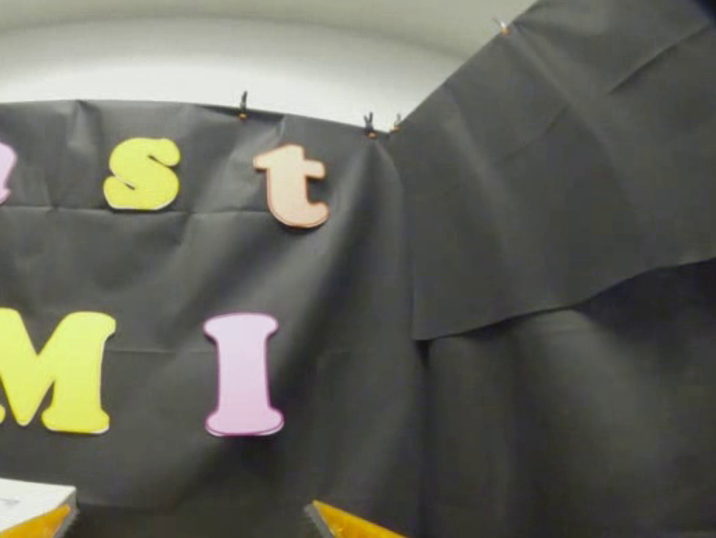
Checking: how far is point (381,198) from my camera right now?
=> 122.3 centimetres
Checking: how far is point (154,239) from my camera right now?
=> 93.8 centimetres
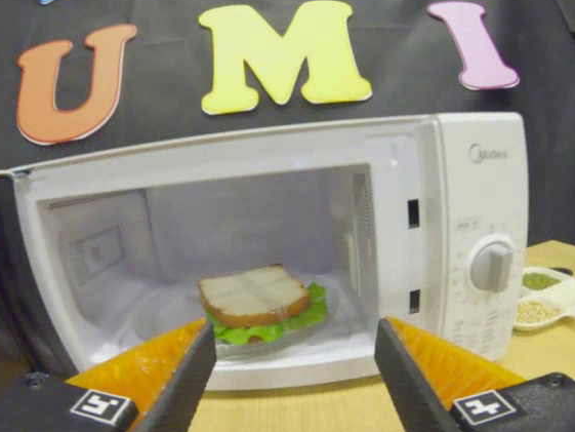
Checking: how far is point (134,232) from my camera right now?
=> 45.8 centimetres
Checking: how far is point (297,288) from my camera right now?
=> 32.1 centimetres
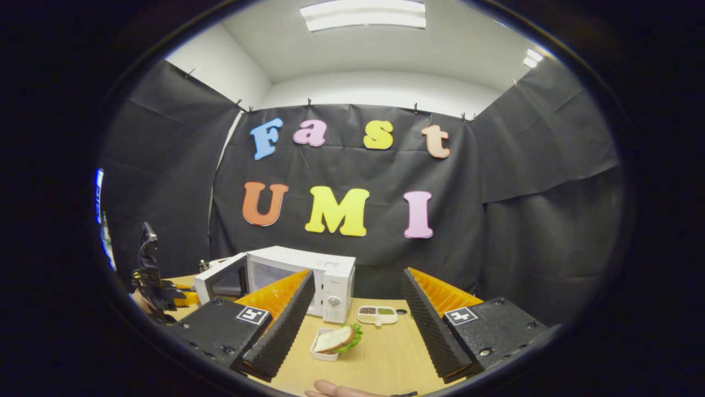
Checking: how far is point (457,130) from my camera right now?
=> 101.3 centimetres
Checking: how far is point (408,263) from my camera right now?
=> 89.0 centimetres
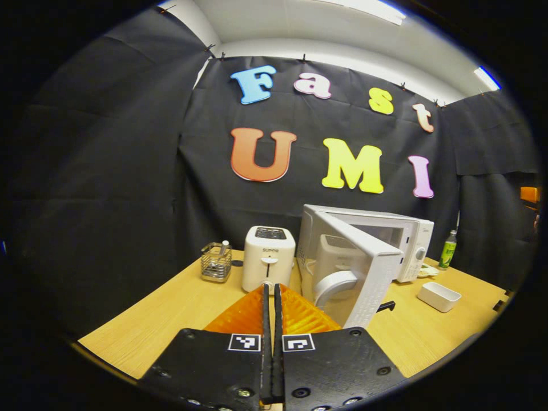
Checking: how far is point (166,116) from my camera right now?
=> 61.4 centimetres
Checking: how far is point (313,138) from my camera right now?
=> 84.0 centimetres
